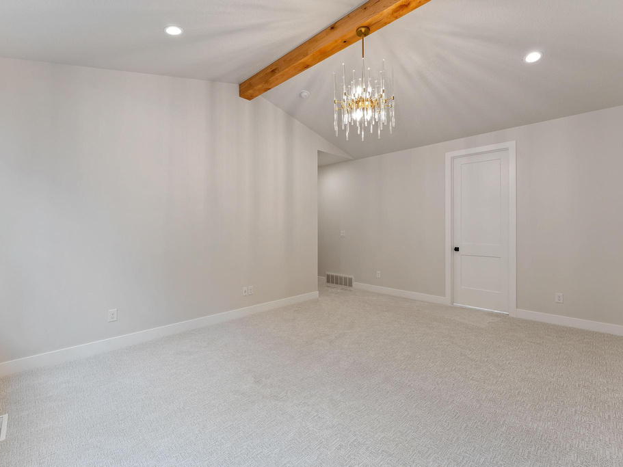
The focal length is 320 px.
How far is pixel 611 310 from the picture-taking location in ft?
11.5

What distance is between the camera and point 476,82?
3.44 metres

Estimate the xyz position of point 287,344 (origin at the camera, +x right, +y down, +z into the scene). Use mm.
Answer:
(-250, 1167, 3349)

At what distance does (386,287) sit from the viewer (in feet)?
18.7

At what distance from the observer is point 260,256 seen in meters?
4.56

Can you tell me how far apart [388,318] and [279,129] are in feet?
10.3

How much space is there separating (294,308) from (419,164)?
10.0 ft

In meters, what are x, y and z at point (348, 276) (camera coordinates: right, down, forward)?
(0.74, 0.86, 6.32)

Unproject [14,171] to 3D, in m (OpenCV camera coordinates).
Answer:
(-2.57, -0.53, 2.81)

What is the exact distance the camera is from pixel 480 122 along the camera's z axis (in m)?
4.19

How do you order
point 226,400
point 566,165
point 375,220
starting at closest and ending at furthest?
point 226,400 → point 566,165 → point 375,220

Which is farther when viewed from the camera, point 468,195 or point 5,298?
point 468,195

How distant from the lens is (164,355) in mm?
3139

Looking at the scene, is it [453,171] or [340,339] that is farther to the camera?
[453,171]

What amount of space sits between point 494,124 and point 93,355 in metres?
5.40

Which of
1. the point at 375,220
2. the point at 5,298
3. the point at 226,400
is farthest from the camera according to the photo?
the point at 375,220

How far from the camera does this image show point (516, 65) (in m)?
3.05

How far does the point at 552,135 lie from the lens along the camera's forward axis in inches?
153

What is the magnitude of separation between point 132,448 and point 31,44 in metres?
3.11

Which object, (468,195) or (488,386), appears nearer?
(488,386)

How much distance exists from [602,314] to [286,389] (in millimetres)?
3721

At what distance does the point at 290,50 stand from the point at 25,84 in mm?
2413

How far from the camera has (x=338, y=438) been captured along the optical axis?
6.18 ft
